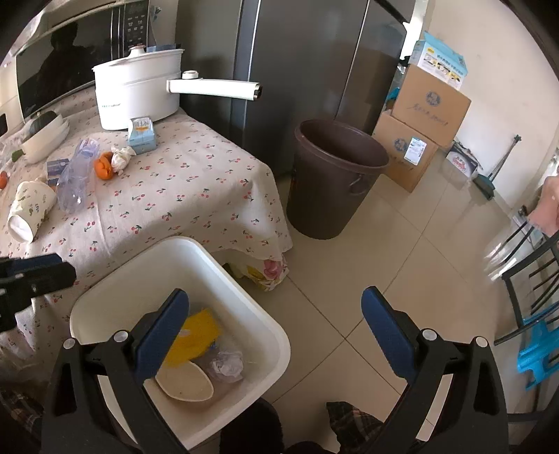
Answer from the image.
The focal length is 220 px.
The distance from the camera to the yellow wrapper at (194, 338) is 35 cm.
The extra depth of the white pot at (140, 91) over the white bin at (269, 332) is 9 cm.
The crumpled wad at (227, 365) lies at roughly 33 cm from the camera.
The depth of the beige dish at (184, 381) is 29 cm.
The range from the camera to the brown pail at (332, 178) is 46 cm.
